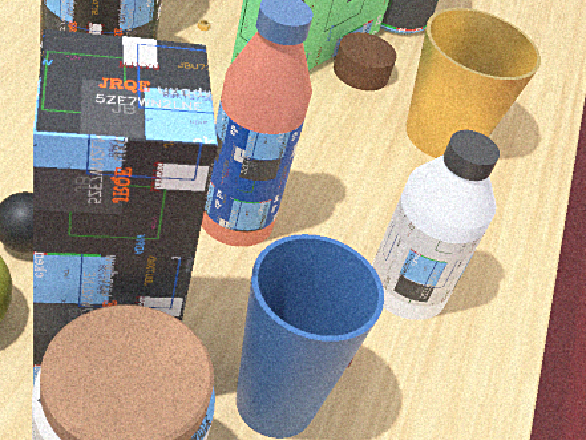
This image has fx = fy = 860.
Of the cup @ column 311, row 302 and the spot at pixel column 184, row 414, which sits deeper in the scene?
The cup @ column 311, row 302.
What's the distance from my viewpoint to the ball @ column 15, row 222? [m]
Approx. 0.512 meters.
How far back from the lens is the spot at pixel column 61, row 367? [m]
Approx. 0.366 meters.
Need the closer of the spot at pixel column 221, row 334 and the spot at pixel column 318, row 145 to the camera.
The spot at pixel column 221, row 334.
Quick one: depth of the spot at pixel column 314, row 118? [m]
Approx. 0.691 meters.
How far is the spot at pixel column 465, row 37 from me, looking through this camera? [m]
Approx. 0.689 meters.
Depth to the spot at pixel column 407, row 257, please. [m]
Approx. 0.533 meters.
